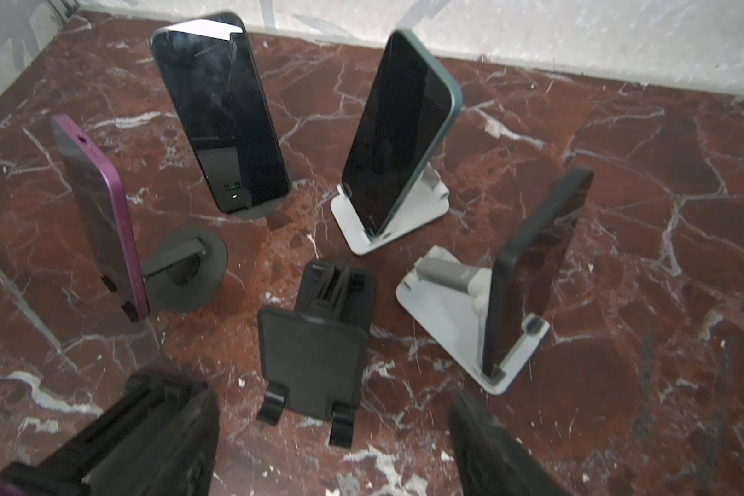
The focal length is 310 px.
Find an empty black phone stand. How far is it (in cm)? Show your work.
Pixel: (311, 359)
Endpoints: (259, 344), (366, 358)
Size in the image = √((366 − 259)² + (358 − 344)²) = 108 px
Actual size ≈ 6.9 cm
Distance from the camera = focal length × actual size / size in the image = 310 × 6.9 / 108 = 19.8 cm
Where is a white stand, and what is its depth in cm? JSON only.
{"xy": [454, 305], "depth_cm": 27.2}
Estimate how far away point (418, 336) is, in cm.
27.3
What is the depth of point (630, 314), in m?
0.268
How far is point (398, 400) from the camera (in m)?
0.255
